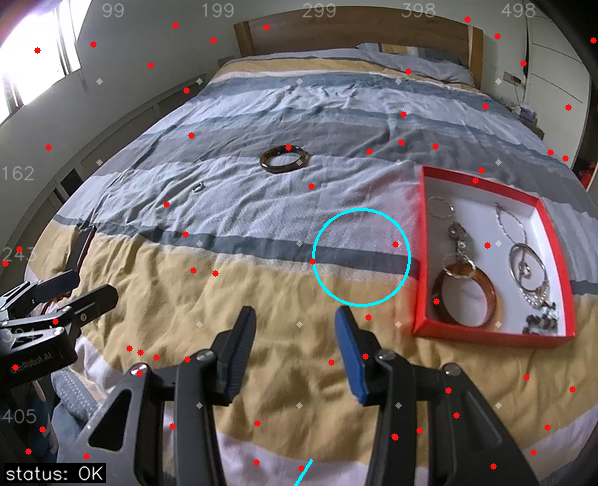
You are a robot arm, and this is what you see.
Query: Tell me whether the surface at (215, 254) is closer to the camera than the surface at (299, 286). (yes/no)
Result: No
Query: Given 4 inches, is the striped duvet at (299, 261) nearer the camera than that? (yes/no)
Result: No
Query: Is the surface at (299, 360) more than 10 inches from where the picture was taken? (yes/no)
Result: No
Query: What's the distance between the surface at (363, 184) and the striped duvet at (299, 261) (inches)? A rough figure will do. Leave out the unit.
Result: 6
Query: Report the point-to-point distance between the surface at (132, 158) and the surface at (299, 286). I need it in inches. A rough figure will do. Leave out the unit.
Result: 27
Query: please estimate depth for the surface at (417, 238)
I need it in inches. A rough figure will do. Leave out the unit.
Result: 9
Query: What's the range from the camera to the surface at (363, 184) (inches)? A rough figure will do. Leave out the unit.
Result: 11
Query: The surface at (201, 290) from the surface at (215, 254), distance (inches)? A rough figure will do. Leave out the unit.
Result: 2
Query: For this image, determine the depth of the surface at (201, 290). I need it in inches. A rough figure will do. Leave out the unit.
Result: 9
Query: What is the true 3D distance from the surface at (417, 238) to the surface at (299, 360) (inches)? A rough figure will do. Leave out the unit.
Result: 7
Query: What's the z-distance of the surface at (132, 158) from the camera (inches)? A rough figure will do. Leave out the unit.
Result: 21
